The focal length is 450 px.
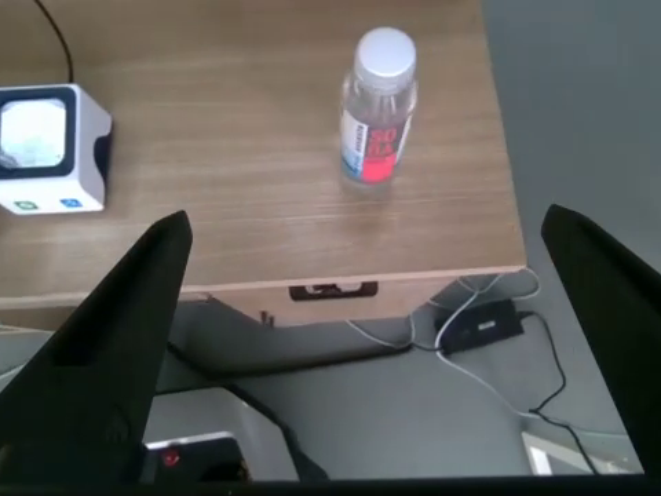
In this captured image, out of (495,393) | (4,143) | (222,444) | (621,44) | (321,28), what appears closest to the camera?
(4,143)

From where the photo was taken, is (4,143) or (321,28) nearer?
(4,143)

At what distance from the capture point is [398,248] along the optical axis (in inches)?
17.50

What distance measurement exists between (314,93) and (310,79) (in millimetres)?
18

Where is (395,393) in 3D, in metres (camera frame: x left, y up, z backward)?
(-0.153, -0.338, -1.053)

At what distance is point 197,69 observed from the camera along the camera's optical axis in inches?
19.55

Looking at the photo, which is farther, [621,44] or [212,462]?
[621,44]

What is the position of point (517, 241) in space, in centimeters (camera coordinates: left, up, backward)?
(-18.3, 0.6, -44.2)

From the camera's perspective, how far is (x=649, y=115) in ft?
4.116

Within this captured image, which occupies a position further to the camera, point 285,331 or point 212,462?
point 285,331

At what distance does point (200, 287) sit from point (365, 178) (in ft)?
0.622

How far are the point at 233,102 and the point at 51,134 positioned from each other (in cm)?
17.7

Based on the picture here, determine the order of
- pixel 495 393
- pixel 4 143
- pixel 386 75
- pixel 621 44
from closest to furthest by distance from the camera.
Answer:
pixel 386 75
pixel 4 143
pixel 495 393
pixel 621 44

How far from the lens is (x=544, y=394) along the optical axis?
1070 mm

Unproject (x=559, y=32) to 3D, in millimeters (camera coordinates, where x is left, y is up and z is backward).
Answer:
(-681, 641, -1327)

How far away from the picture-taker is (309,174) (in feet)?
1.519

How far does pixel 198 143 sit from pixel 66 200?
0.455 feet

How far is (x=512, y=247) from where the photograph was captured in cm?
44.0

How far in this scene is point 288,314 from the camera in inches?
29.46

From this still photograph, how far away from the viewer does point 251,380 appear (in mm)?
1057

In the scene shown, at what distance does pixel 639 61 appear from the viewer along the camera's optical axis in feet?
4.262

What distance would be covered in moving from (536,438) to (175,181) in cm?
93.3

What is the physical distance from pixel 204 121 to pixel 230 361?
0.720 metres
